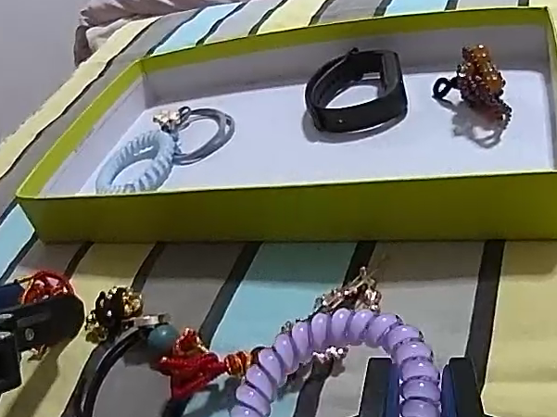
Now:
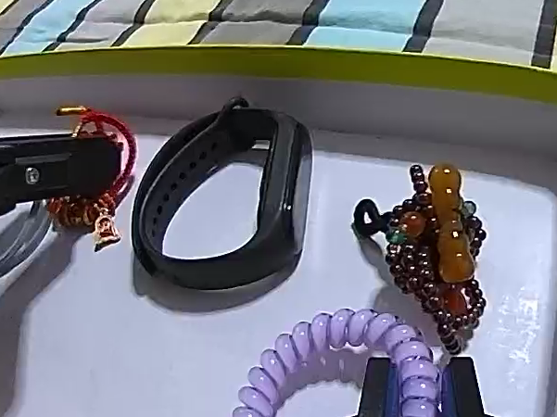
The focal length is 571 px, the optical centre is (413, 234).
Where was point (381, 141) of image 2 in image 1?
[438, 64]
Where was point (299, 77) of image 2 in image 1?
[384, 33]
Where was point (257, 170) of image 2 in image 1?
[372, 84]
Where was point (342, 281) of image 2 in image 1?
[432, 115]
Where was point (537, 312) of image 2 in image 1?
[538, 112]
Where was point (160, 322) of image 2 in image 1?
[330, 149]
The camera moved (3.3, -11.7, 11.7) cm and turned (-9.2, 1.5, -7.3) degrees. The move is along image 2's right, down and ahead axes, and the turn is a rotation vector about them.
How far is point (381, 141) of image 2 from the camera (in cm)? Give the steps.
Same point in image 1: (438, 64)
Lens distortion: too large to triangulate
Depth by eye ≈ 18.8 cm
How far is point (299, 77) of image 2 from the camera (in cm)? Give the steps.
Same point in image 1: (384, 33)
Lens distortion: too large to triangulate
Depth by eye ≈ 18.1 cm
